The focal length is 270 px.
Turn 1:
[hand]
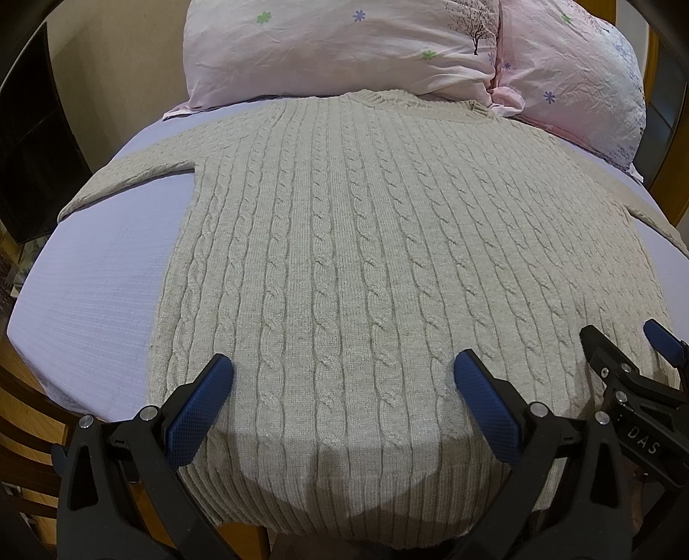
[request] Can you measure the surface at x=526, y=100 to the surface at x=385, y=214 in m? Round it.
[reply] about 0.42 metres
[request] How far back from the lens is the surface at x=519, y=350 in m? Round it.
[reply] about 0.11 metres
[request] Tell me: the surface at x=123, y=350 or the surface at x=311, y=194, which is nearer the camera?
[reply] the surface at x=123, y=350
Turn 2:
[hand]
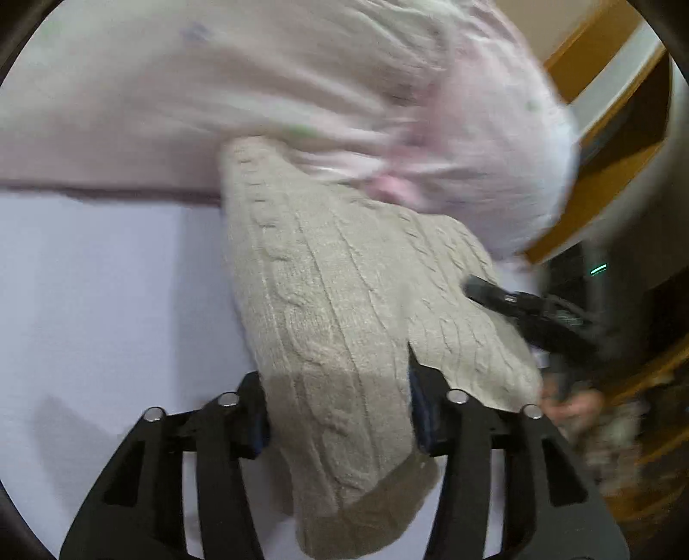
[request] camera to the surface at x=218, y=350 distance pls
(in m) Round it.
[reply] about 0.15 metres
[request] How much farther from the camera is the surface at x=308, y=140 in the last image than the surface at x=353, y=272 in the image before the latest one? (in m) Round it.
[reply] 0.05 metres
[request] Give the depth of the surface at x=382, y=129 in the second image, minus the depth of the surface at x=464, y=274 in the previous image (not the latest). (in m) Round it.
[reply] 0.09 metres
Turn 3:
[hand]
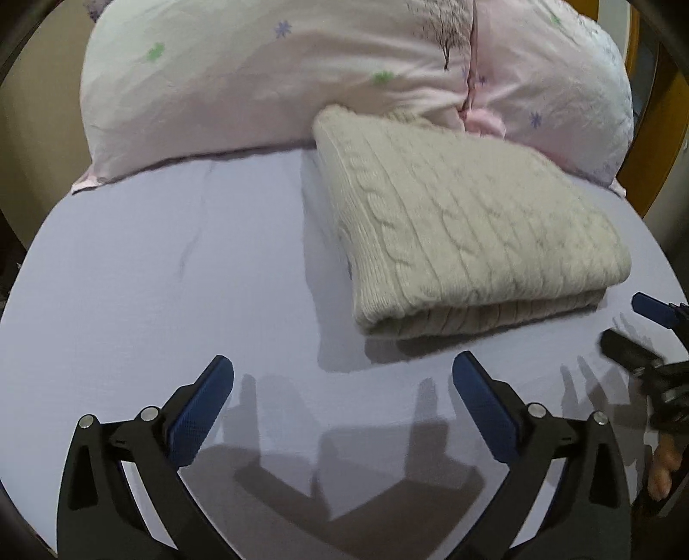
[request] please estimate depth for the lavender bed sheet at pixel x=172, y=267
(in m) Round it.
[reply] about 0.16 metres
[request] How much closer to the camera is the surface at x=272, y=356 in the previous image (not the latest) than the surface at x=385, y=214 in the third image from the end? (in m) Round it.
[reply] 0.07 metres
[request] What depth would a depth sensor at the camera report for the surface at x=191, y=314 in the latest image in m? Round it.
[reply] about 0.14 metres
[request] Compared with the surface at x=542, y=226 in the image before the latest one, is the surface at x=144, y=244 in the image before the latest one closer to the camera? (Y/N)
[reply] Y
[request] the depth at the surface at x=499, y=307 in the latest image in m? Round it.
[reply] about 0.13 metres
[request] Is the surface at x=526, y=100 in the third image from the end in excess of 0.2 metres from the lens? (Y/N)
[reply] Y
